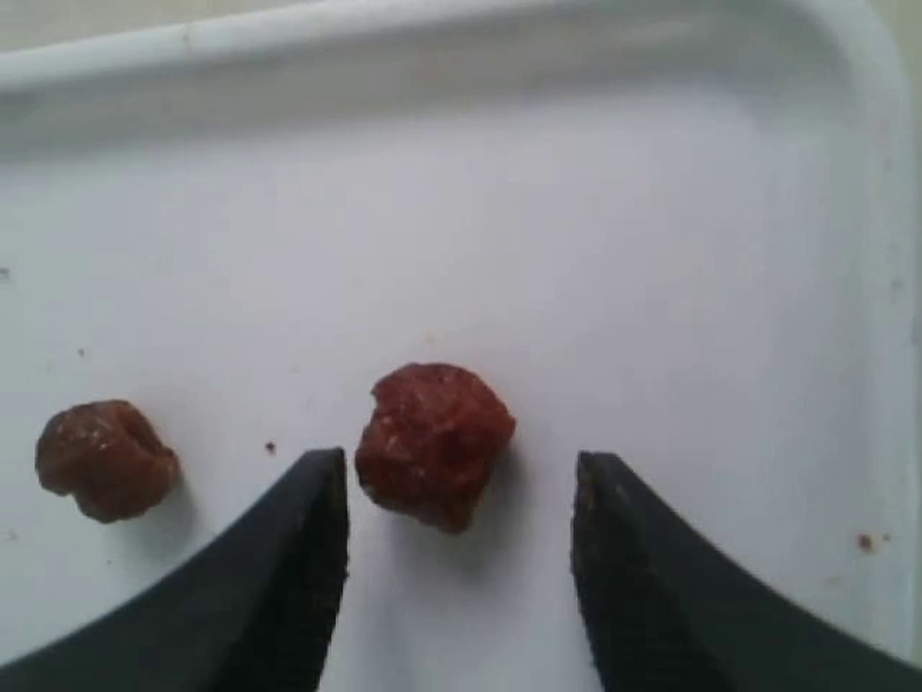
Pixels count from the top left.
Lining up the fingers on the dates means moving them 0.006 metres left and 0.010 metres up.
The camera is separated from the dates by 0.118 metres.
